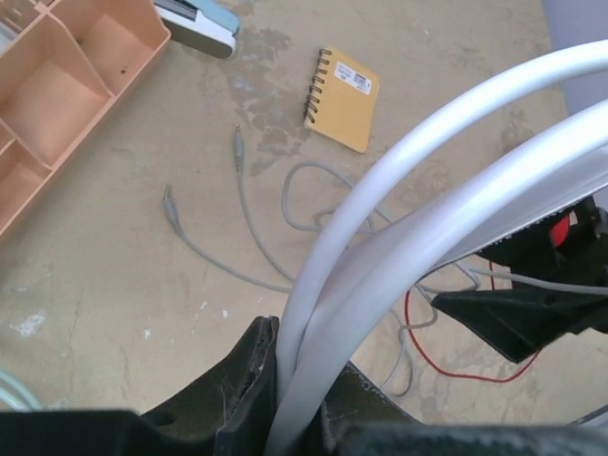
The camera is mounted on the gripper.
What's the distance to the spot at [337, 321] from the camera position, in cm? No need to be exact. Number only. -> 8
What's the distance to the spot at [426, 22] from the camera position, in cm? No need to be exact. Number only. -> 66
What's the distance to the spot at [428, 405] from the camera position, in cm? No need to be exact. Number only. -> 53
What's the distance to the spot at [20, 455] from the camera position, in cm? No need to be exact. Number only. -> 3
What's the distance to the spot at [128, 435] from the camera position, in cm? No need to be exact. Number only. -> 4
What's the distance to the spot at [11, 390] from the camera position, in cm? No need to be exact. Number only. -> 29
